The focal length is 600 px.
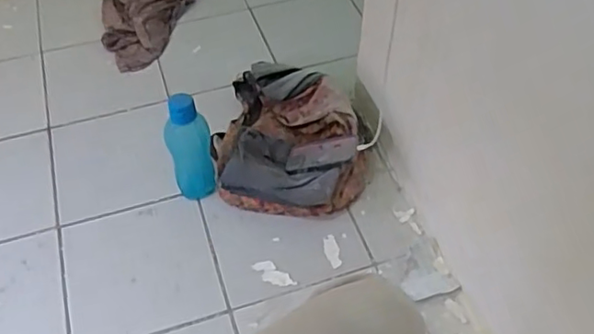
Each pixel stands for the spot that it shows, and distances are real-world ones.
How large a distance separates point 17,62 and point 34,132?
297 millimetres

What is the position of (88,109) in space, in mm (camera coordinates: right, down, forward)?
(-558, -153, 1594)

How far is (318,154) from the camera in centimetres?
132.9

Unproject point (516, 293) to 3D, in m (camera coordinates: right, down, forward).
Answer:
(0.432, 0.248, 1.199)

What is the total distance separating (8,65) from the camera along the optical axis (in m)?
1.686

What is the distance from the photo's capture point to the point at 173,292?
1.236 meters

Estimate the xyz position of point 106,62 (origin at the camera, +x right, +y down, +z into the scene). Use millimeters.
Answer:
(-549, -302, 1707)

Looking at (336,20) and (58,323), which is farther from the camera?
(336,20)

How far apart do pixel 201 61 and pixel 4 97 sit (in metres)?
0.541

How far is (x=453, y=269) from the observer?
49.75 inches

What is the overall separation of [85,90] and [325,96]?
28.29 inches

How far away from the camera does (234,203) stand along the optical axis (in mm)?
1342

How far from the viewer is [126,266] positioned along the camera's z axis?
4.209ft

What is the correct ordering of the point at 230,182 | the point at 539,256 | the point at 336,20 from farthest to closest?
the point at 336,20 → the point at 230,182 → the point at 539,256

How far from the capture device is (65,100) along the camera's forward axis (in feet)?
5.388

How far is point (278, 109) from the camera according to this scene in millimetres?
1432

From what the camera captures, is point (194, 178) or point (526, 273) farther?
point (194, 178)

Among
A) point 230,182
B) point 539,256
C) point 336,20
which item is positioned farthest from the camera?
point 336,20

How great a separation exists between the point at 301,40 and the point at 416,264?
0.900 meters

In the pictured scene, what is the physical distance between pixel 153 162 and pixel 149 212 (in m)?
0.127

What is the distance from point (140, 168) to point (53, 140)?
0.901 ft

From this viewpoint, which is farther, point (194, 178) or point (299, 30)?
point (299, 30)

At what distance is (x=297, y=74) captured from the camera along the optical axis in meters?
1.446
